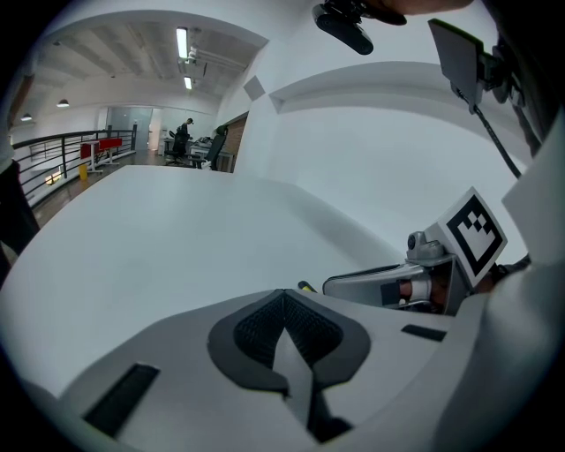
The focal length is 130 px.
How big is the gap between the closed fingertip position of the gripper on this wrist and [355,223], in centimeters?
53.5

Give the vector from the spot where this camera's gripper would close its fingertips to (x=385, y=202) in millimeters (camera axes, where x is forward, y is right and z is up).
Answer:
(359, 408, 154)

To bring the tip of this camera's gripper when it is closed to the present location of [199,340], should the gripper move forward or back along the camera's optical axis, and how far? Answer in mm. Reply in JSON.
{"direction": "back", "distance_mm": 61}

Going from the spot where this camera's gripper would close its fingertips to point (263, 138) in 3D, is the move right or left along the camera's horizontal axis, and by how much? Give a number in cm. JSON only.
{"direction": "left", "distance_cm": 21.5}

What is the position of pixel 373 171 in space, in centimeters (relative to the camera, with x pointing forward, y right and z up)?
(49.5, 39.2, 24.2)

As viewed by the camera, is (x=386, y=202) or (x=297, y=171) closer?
(x=386, y=202)

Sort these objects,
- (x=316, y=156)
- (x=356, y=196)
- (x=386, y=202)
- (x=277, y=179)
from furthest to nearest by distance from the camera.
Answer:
1. (x=277, y=179)
2. (x=316, y=156)
3. (x=356, y=196)
4. (x=386, y=202)

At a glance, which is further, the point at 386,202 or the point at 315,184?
the point at 315,184

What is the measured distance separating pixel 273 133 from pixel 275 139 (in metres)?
0.095

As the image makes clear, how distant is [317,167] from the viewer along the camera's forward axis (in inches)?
29.00

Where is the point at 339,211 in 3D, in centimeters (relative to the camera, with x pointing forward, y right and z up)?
(63.3, 27.5, 7.7)

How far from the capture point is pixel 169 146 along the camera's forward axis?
8.679ft

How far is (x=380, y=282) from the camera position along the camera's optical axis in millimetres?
102

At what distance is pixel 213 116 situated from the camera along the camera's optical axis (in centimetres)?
336.9

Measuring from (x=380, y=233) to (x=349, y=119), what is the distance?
0.596 meters

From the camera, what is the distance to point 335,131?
24.47 inches

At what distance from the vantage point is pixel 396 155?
408 millimetres

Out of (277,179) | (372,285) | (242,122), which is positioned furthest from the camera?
(242,122)

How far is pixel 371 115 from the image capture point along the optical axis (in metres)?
0.455

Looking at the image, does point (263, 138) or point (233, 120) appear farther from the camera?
point (233, 120)

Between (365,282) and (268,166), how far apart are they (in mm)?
1210

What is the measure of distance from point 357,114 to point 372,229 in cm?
58.5

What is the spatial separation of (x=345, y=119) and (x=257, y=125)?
3.143 ft

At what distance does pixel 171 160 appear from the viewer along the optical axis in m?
2.679

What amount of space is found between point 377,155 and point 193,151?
2.685 metres

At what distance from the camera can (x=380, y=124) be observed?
434mm

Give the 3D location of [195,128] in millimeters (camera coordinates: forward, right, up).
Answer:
(3188, -2797, 3119)
